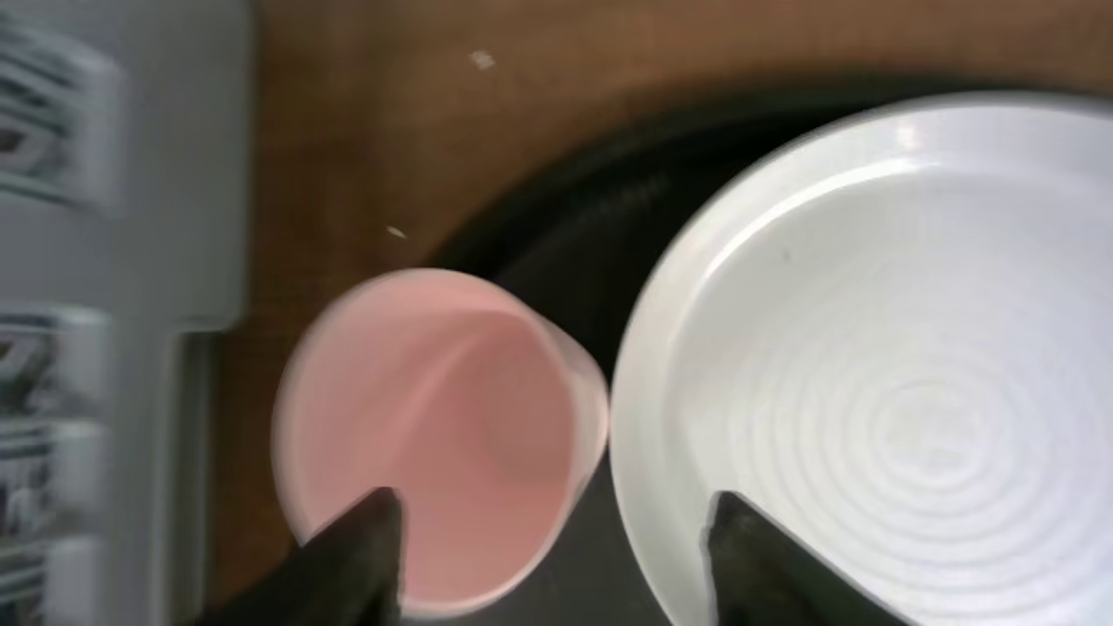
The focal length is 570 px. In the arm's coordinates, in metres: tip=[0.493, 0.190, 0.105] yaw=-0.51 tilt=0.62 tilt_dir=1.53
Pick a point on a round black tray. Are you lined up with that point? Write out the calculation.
Round black tray: pixel (566, 242)
Going straight down, the gripper lands at: (640, 452)
Offset right in the image: about -0.029 m
Offset up in the image: about 0.074 m
Image right, in the arm's axes = (cos(yaw), sin(yaw)) = (cos(-0.51), sin(-0.51)) = (0.873, -0.488)
Image up, in the arm's axes = (-sin(yaw), cos(yaw)) = (0.488, 0.873)
Move = offset right * image right + offset up * image up = -0.029 * (0.873, -0.488) + 0.074 * (0.488, 0.873) = (0.011, 0.079) m
Target = tip + move = (0.493, 0.190) + (0.011, 0.079) = (0.504, 0.269) m
Distance to move = sqrt(0.011^2 + 0.079^2) = 0.080 m
Lined up (within 0.02 m)? 0.080 >= 0.02, so no
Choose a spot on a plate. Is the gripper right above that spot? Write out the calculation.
Plate: pixel (863, 376)
Going straight down, the gripper lands at: (640, 452)
Offset right in the image: about 0.069 m
Offset up in the image: about 0.025 m
Image right, in the arm's axes = (cos(yaw), sin(yaw)) = (cos(-0.51), sin(-0.51)) = (0.873, -0.488)
Image up, in the arm's axes = (-sin(yaw), cos(yaw)) = (0.488, 0.873)
Move = offset right * image right + offset up * image up = 0.069 * (0.873, -0.488) + 0.025 * (0.488, 0.873) = (0.072, -0.012) m
Target = tip + move = (0.493, 0.190) + (0.072, -0.012) = (0.565, 0.178) m
Distance to move = sqrt(0.072^2 + (-0.012)^2) = 0.073 m
Lined up (within 0.02 m)? 0.073 >= 0.02, so no
